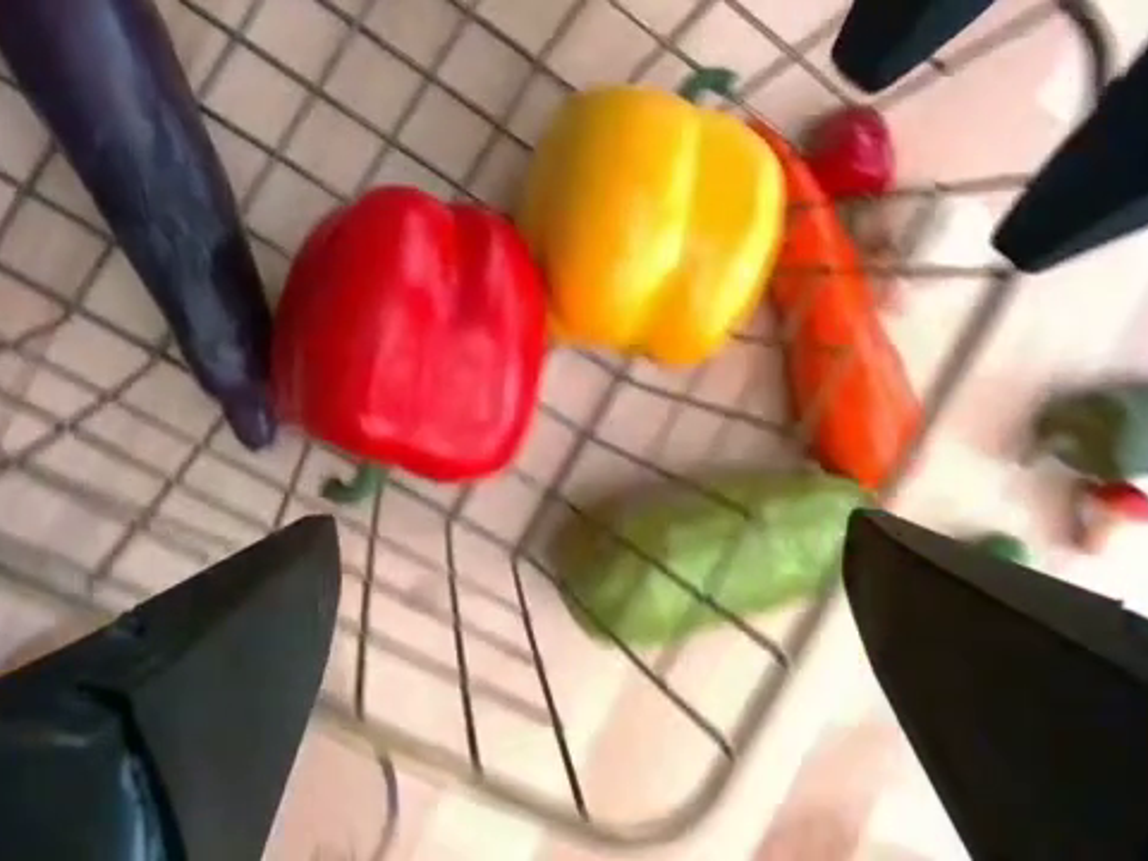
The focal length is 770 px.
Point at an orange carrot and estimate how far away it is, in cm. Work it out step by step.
Location: (847, 336)
Edges: (778, 321), (869, 284)
Apparent span = sqrt((869 - 778)^2 + (321 - 284)^2) = 98 px
Actual span: about 3.4 cm
Depth = focal length * actual span / apparent span = 770 * 3.4 / 98 = 26.7 cm
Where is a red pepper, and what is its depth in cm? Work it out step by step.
Location: (412, 328)
Edges: (280, 298), (545, 362)
Apparent span = sqrt((545 - 280)^2 + (362 - 298)^2) = 273 px
Actual span: about 7.6 cm
Depth = focal length * actual span / apparent span = 770 * 7.6 / 273 = 21.4 cm
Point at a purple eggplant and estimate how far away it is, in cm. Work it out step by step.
Location: (142, 178)
Edges: (111, 229), (221, 166)
Apparent span = sqrt((221 - 111)^2 + (229 - 166)^2) = 127 px
Actual span: about 3.8 cm
Depth = focal length * actual span / apparent span = 770 * 3.8 / 127 = 23.0 cm
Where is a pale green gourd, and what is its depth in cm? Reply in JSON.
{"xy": [709, 551], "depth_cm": 26.2}
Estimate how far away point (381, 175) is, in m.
0.270
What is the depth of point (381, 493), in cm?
27.8
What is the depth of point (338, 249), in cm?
20.1
